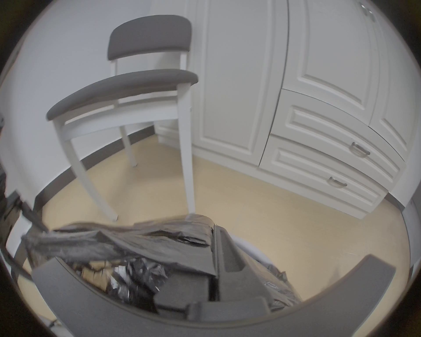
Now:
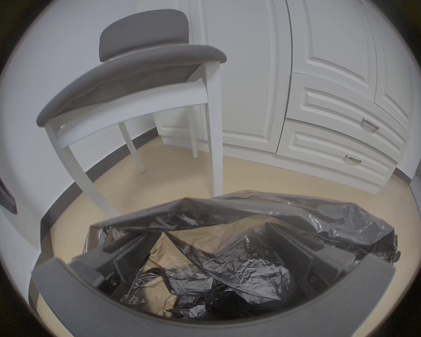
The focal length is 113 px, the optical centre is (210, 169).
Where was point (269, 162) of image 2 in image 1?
[252, 174]
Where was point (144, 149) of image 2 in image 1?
[140, 144]
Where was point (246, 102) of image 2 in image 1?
[234, 114]
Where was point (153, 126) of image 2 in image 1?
[150, 124]
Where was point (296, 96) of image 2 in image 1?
[283, 113]
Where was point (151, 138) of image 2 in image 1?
[148, 134]
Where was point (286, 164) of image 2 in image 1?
[268, 177]
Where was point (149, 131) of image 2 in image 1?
[146, 128]
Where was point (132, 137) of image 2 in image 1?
[128, 132]
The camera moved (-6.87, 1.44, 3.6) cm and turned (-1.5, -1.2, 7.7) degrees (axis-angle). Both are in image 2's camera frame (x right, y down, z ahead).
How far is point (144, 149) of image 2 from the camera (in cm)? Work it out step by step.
In image 1: (140, 144)
Lens distortion: too large to triangulate
Estimated depth ≈ 84.1 cm
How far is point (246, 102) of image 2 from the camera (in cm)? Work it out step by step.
In image 1: (234, 114)
Lens distortion: too large to triangulate
Estimated depth ≈ 43.0 cm
